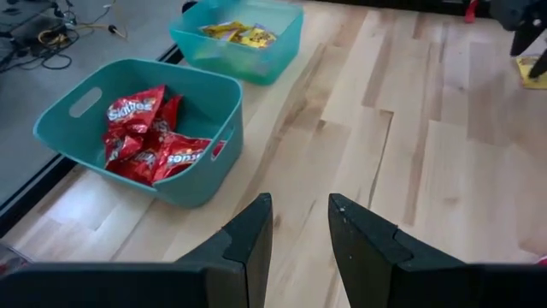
How deep is the teal bin @ x=209, y=118 relative to the fingertips, in the gripper's pointing direction?
approximately 26.2 cm
The candy @ x=132, y=111 sideways from the fingers: how far?
18.6 cm left
To grab the teal bin @ x=209, y=118, do I steer left or right?
left
What's the remaining forward stroke to the candy @ x=132, y=111?
approximately 23.6 cm
